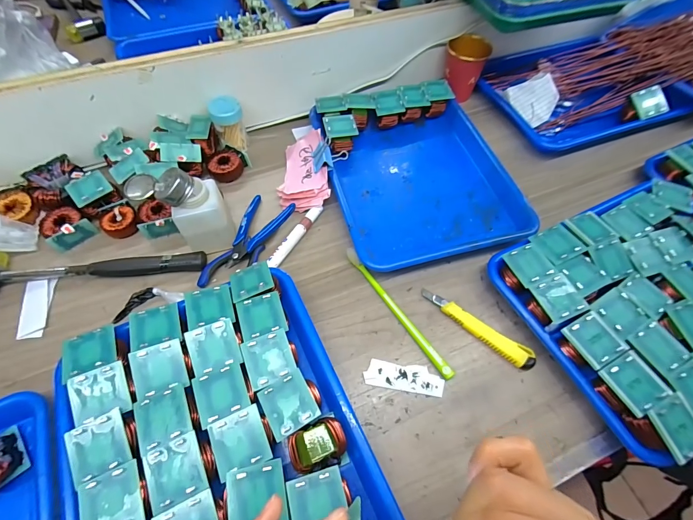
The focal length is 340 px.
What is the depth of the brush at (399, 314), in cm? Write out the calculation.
Edges: (347, 251), (451, 378)
Physical span across the line of sight ~ 19.3 cm
Span in the image = sqrt((451 - 347)**2 + (378 - 251)**2) = 164 px
Depth = focal length * physical span / span in the image = 340 * 19.3 / 164 = 40.0 cm
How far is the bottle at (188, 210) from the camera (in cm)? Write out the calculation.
Edges: (136, 175), (228, 248)
Physical span across the line of sight ~ 13.9 cm
Span in the image = sqrt((228 - 136)**2 + (248 - 175)**2) = 117 px
Depth = focal length * physical span / span in the image = 340 * 13.9 / 117 = 40.4 cm
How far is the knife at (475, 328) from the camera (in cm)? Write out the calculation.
Edges: (422, 295), (534, 364)
Physical span across the line of sight ~ 15.1 cm
Span in the image = sqrt((534 - 422)**2 + (364 - 295)**2) = 132 px
Depth = focal length * physical span / span in the image = 340 * 15.1 / 132 = 38.9 cm
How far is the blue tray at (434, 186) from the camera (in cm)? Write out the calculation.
Edges: (342, 215), (509, 173)
Physical span across the line of sight ~ 25.1 cm
Span in the image = sqrt((509 - 342)**2 + (215 - 173)**2) = 172 px
Depth = focal length * physical span / span in the image = 340 * 25.1 / 172 = 49.6 cm
